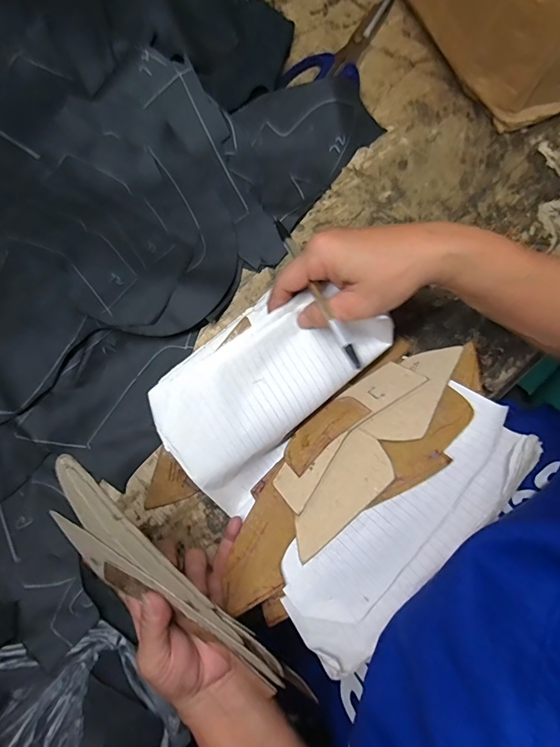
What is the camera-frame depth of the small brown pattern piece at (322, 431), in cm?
33.7
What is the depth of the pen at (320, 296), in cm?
29.2
